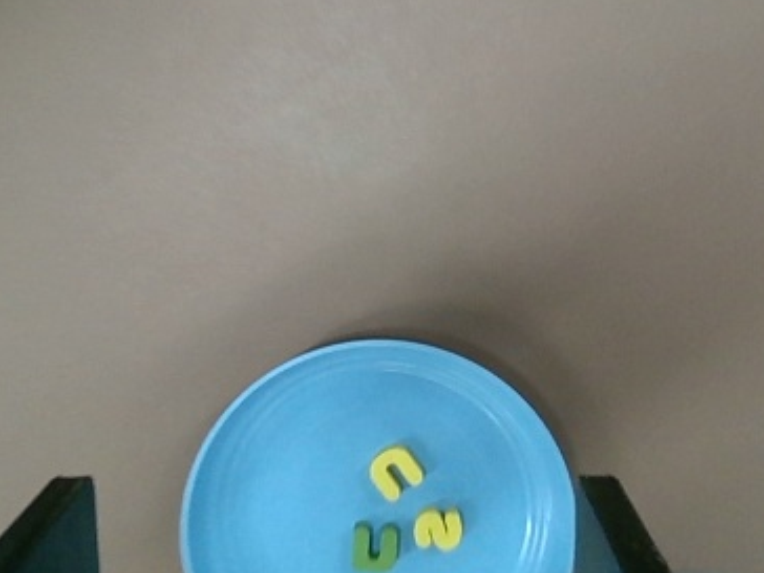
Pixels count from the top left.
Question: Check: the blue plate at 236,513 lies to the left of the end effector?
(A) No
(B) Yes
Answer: B

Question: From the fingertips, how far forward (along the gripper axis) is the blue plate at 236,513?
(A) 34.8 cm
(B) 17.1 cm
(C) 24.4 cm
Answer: C

